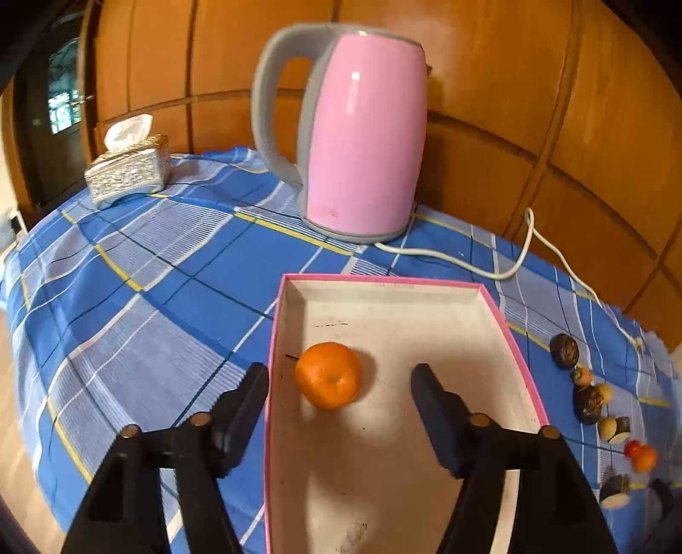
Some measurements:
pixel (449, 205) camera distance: 40.5 cm
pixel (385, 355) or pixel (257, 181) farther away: pixel (257, 181)
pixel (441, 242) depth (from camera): 32.8 cm
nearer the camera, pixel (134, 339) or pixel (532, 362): pixel (134, 339)
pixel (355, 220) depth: 27.5 cm
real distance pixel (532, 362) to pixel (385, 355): 16.5 cm
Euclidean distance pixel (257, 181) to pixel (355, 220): 23.1 cm
